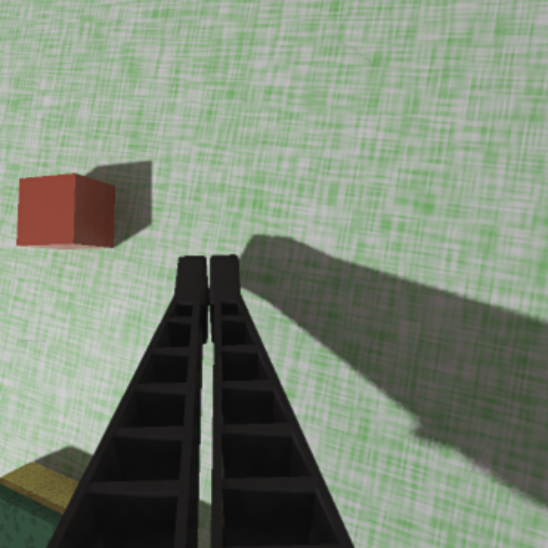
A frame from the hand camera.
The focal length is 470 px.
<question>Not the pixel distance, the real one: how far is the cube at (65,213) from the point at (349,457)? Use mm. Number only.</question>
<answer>122</answer>
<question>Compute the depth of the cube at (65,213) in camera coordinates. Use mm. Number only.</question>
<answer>154</answer>
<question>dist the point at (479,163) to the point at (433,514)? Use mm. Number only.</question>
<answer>105</answer>
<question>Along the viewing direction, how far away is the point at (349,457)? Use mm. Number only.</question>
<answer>156</answer>
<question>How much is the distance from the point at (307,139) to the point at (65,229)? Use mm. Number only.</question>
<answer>89</answer>
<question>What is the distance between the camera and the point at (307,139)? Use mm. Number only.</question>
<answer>159</answer>
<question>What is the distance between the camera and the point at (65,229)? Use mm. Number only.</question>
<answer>154</answer>
